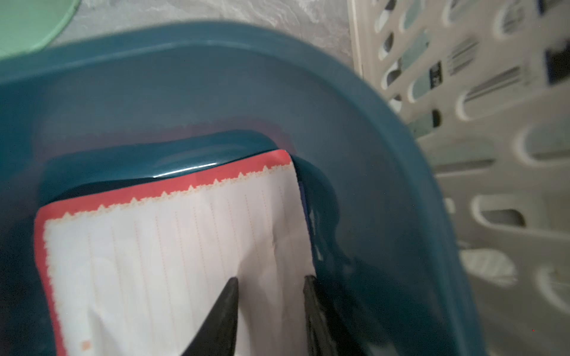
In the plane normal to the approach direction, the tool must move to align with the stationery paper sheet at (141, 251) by 2.4 inches to the left and 0.7 inches up.
